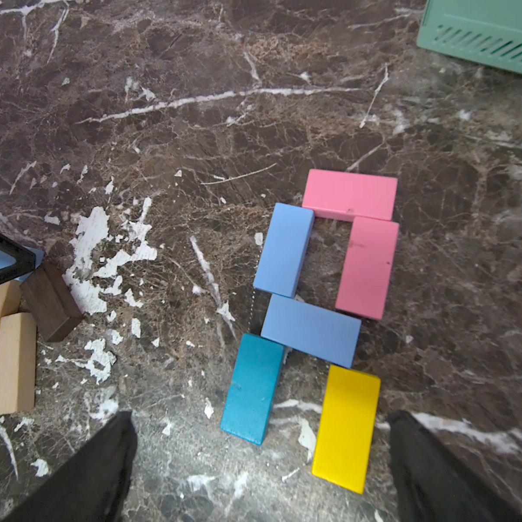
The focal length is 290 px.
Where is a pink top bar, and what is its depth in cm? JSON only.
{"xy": [342, 196], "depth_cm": 20.4}
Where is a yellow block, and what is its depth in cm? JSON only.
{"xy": [351, 397], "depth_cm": 17.9}
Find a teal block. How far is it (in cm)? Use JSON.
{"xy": [250, 397], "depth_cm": 19.3}
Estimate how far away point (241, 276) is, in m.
0.226
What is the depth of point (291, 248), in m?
0.206
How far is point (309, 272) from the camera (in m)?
0.214
